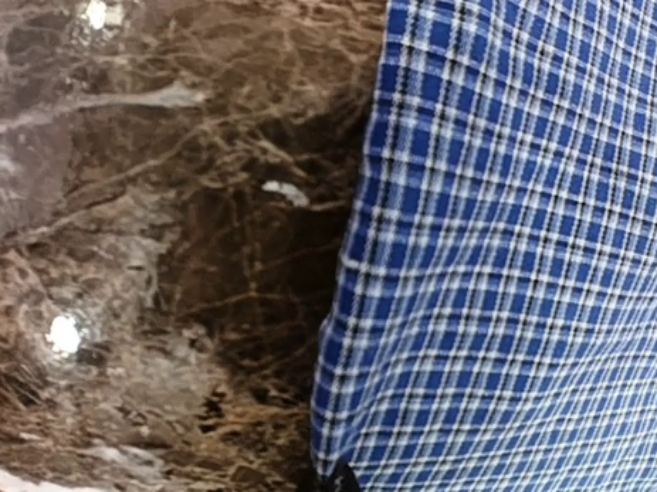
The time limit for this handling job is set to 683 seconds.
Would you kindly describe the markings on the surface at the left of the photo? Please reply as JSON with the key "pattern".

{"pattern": "marble-like, with irregular light veins"}

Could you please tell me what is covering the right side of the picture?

It is a piece of blue, white and black checked fabric.

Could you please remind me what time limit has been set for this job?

The time limit for this job is 683 seconds.

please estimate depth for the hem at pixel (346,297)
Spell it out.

nine centimetres

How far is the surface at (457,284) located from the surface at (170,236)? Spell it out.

six centimetres

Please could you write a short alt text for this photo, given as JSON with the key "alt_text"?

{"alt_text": "Blue checked fabric lying beside a glossy brown marble-like surface with bright light reflections"}

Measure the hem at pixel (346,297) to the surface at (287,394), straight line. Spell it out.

three centimetres

